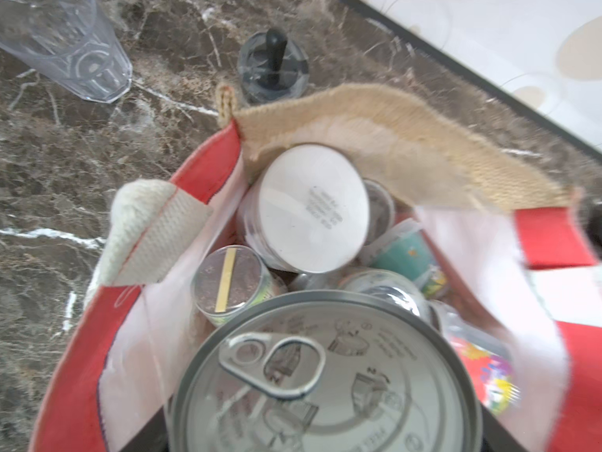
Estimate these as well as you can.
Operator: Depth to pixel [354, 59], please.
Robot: Depth: 36.2 cm.
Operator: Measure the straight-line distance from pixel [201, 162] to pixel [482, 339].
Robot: Looks like 20.6 cm.
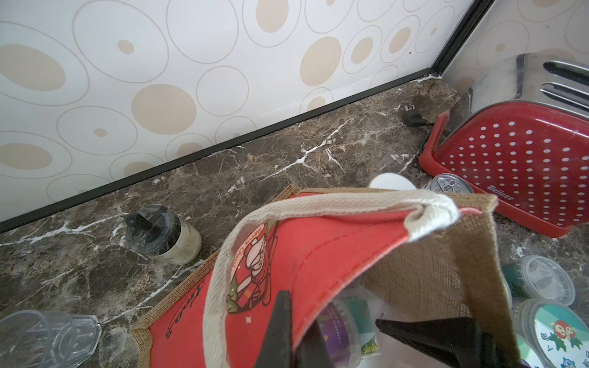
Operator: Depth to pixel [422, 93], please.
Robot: Depth: 57.0 cm.
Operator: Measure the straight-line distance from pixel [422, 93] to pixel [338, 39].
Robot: Looks like 30.1 cm.
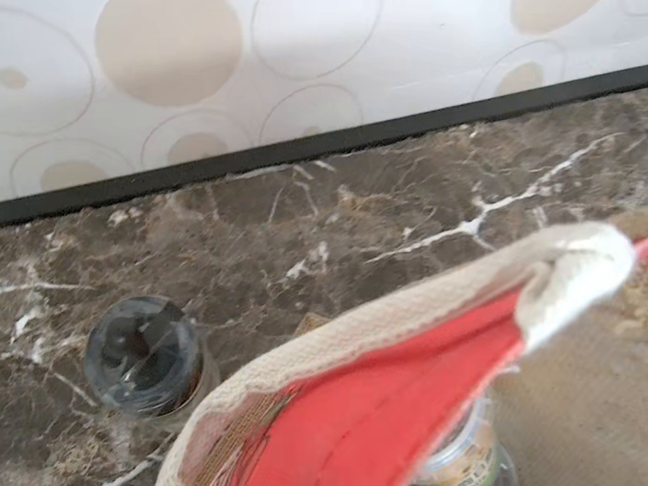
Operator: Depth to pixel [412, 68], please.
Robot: Depth: 46.1 cm.
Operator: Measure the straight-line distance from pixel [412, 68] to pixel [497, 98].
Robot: Looks like 11.1 cm.
